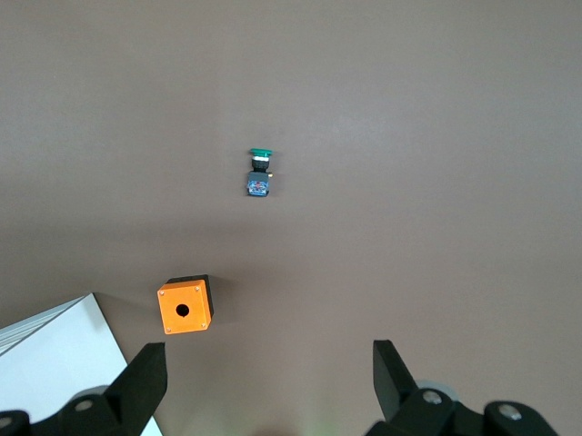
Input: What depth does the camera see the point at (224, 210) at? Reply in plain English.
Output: From the lens, the point at (224, 210) is about 618 mm away.
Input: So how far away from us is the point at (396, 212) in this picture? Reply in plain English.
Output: Along the camera's viewing axis, the point at (396, 212) is 626 mm out.
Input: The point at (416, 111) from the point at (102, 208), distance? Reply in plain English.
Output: The straight-line distance between the point at (416, 111) and the point at (102, 208) is 570 mm.
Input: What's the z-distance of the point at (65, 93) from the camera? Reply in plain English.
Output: The point at (65, 93) is at a depth of 579 mm.
